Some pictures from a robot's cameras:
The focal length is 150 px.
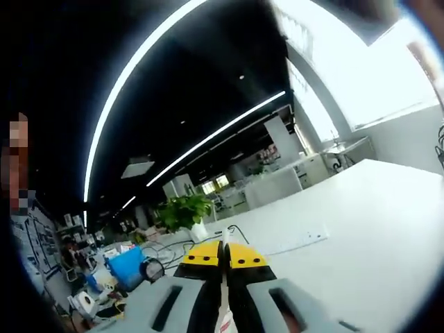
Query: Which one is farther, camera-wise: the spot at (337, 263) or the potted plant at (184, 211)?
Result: the potted plant at (184, 211)
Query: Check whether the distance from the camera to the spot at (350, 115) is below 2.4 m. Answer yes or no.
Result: yes
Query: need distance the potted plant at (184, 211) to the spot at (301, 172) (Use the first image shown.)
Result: about 2.6 m
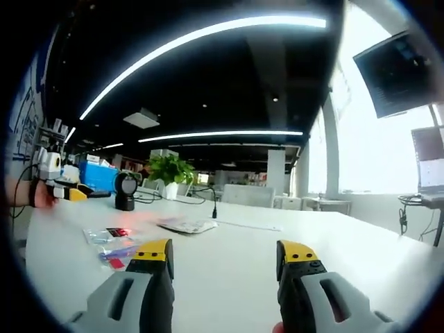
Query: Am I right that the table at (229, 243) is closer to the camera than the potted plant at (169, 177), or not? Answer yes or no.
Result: yes
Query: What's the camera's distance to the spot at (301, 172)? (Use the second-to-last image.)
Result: about 2.7 m
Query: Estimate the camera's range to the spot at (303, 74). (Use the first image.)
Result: about 1.9 m
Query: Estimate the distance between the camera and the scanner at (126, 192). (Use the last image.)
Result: about 0.4 m
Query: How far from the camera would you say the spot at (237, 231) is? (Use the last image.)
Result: about 0.4 m
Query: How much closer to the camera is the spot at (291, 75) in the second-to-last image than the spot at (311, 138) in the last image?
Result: 1.0 m
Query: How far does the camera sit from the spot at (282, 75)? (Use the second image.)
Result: about 2.0 m
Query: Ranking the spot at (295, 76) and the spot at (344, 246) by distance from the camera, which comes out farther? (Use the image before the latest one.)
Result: the spot at (295, 76)
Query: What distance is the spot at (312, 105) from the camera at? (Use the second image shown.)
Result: about 2.7 m
